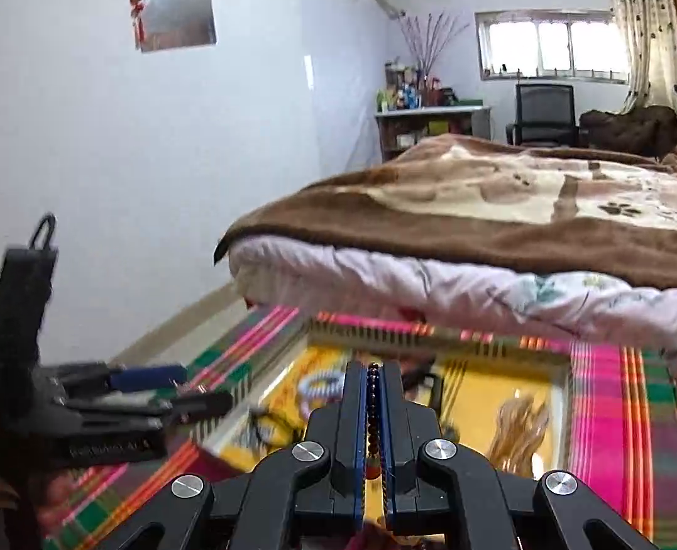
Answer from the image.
<question>Which has the larger depth value, the spot at (649, 275) or the spot at (161, 16)?
A) the spot at (649, 275) B) the spot at (161, 16)</question>
<answer>B) the spot at (161, 16)</answer>
<question>What margin of depth does the spot at (248, 332) have over the spot at (510, 416)?
A) 28 centimeters B) 15 centimeters</question>
<answer>A) 28 centimeters</answer>
<question>Of the spot at (225, 354) and the spot at (442, 189), which has the smaller depth?
A) the spot at (442, 189) B) the spot at (225, 354)</question>
<answer>B) the spot at (225, 354)</answer>
<question>Say how far the spot at (510, 416) is from the spot at (286, 403).
A) 23 centimeters B) 15 centimeters</question>
<answer>A) 23 centimeters</answer>
<question>Estimate the distance from the camera to the spot at (286, 403).
A) 40 centimeters B) 27 centimeters</question>
<answer>A) 40 centimeters</answer>
<question>Determine the distance from the spot at (161, 16) to the spot at (225, 354).
A) 19 centimeters B) 147 centimeters C) 38 centimeters D) 75 centimeters</question>
<answer>B) 147 centimeters</answer>
<question>How far is the spot at (649, 275) located from the spot at (248, 332)?
A) 161 centimeters B) 75 centimeters C) 35 centimeters</question>
<answer>B) 75 centimeters</answer>
